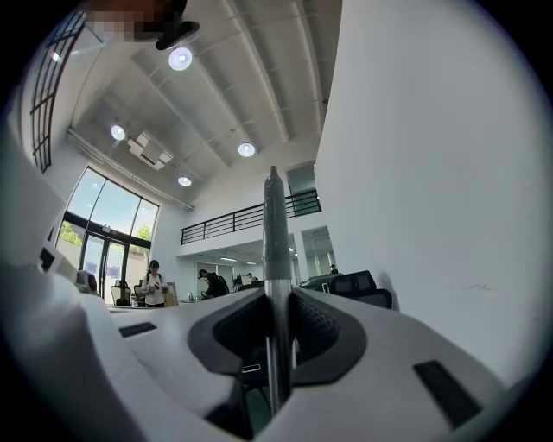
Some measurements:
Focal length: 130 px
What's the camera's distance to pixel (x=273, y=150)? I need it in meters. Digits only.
5.58
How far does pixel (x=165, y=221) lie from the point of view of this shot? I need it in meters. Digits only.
5.04
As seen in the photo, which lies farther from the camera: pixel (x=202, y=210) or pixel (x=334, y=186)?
pixel (x=202, y=210)
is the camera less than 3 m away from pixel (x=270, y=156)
No.
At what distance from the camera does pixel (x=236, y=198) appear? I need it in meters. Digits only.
5.41
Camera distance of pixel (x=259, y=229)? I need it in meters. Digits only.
4.32
